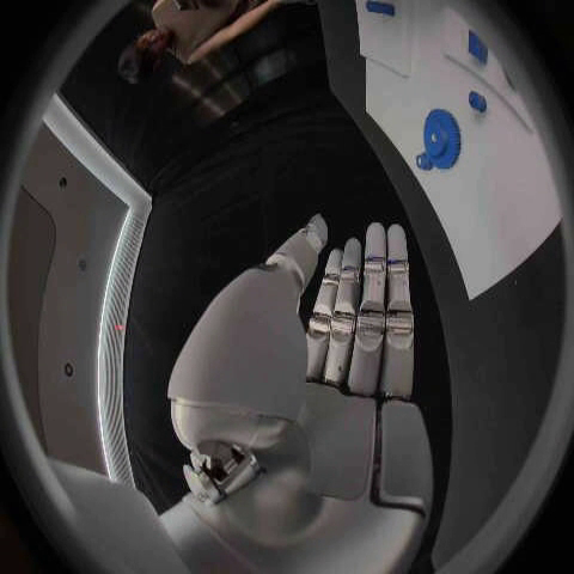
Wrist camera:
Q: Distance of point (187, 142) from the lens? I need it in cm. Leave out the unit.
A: 88.4
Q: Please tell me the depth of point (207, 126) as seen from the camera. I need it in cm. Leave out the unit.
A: 85.2
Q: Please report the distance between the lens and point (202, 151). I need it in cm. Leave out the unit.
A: 96.3
